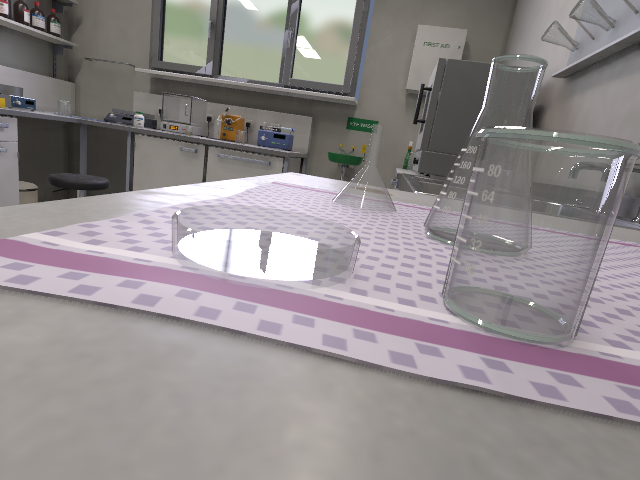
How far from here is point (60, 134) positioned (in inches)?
143.55

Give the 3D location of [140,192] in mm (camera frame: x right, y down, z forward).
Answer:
(-147, -39, 312)

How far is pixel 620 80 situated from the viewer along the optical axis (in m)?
1.255

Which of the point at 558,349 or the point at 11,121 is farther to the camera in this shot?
the point at 11,121

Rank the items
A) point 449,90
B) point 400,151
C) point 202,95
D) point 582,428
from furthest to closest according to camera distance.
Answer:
1. point 202,95
2. point 400,151
3. point 449,90
4. point 582,428

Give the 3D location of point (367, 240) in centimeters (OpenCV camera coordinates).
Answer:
(3.3, 0.0, 26.2)

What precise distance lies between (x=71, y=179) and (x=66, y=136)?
6.183 ft

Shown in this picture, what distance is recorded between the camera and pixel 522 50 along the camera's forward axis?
2.455 m

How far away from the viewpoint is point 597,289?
0.227m

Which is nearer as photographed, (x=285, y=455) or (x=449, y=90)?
(x=285, y=455)

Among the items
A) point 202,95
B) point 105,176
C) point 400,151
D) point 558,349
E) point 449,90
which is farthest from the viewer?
point 105,176

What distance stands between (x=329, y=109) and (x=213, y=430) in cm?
335.8

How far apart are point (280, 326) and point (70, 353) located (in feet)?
0.180

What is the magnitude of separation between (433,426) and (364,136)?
3287 millimetres

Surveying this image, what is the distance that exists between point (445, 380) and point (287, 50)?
3.405 m

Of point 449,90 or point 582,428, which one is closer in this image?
point 582,428

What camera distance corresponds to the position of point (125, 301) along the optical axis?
119mm

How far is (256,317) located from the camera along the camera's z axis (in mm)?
123

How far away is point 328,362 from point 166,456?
48 millimetres

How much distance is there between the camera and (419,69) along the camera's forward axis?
290.8 cm

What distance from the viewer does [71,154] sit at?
3.767 meters

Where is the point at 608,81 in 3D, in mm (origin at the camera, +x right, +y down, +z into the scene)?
(1003, -551, 1329)

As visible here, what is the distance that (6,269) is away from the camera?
0.129 m
